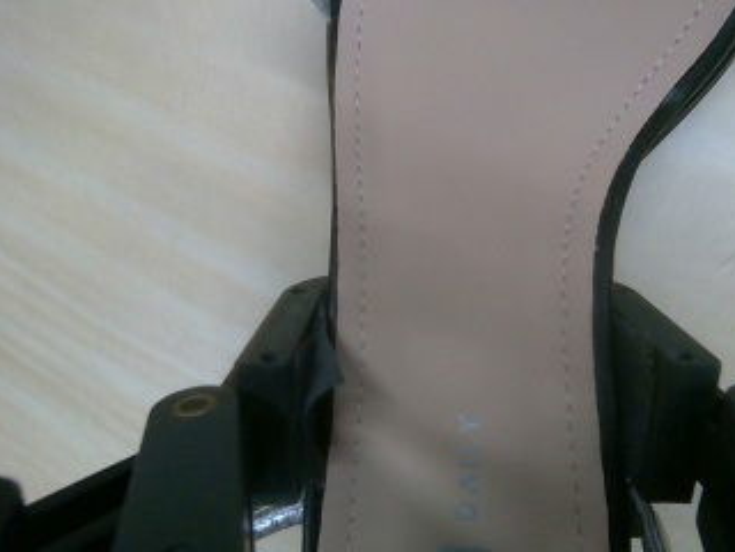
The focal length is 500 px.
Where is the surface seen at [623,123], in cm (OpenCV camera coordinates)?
(4.3, -2.5, 7.9)

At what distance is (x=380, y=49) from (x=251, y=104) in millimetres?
73

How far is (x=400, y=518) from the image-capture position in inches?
3.06

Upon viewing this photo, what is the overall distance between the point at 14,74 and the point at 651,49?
19.0 cm

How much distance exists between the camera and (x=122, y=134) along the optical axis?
0.536ft

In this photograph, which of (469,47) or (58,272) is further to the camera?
(58,272)

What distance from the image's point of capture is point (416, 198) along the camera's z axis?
8.6cm

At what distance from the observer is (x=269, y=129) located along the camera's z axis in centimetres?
14.9

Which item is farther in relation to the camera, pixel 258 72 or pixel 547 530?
pixel 258 72

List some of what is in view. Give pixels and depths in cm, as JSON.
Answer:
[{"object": "pink insole", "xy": [474, 173], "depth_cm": 8.4}]

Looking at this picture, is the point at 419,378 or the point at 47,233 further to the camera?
the point at 47,233

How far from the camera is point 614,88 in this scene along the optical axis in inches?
3.12

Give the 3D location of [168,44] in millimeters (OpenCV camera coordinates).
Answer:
(-60, -70, 156)

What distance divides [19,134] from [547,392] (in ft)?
0.608

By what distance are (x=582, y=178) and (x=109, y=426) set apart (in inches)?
6.62

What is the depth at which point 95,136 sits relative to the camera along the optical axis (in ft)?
0.546

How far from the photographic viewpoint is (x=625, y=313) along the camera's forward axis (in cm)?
8.0

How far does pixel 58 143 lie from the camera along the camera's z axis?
0.170m
